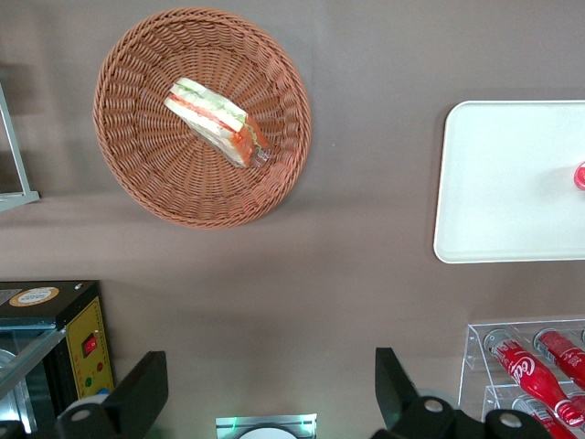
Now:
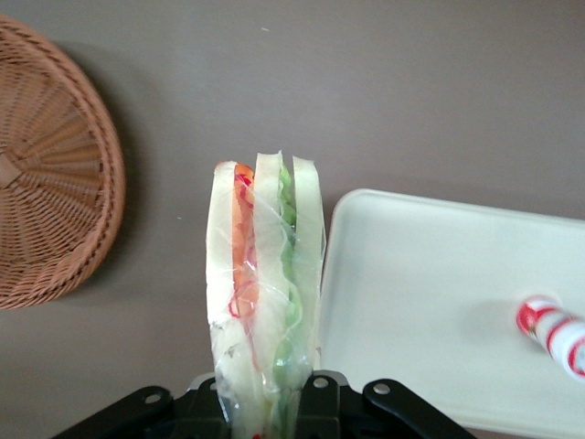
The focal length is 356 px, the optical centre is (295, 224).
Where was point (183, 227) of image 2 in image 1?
[337, 151]
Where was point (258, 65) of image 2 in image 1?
[383, 21]
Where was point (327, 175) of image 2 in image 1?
[438, 95]
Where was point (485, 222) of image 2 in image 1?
[549, 112]
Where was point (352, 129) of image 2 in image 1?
[453, 59]
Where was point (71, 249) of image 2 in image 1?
[258, 181]
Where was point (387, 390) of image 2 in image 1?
on the gripper
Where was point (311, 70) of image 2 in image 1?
[421, 19]
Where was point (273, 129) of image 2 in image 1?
[397, 67]
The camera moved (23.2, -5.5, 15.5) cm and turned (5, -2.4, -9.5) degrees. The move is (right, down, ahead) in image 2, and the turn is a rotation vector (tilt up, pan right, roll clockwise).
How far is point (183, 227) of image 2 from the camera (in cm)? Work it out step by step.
Same point in image 1: (337, 151)
Lens distortion: small
Without the rotation = (337, 151) rotated by (-5, 2.4, 9.5) degrees = (360, 191)
Shift in x = 360 - 183 = 177 px
Pixels from centre = 360 - 295 = 65 px
Depth = (focal length * move right - pixels from centre * move ahead) / shift = (356 * 23.2 - 65 * 15.5) / 177 = (8259.2 - 1007.5) / 177 = 7251.7 / 177 = 41.0 cm
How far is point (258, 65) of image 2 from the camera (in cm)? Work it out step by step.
Same point in image 1: (383, 21)
Lens distortion: small
Without the rotation = (383, 21) rotated by (-5, 2.4, 9.5) degrees = (424, 76)
Shift in x = 424 - 258 = 166 px
Pixels from centre = 424 - 295 = 129 px
Depth = (focal length * move right - pixels from centre * move ahead) / shift = (356 * 23.2 - 129 * 15.5) / 166 = (8259.2 - 1999.5) / 166 = 6259.7 / 166 = 37.7 cm
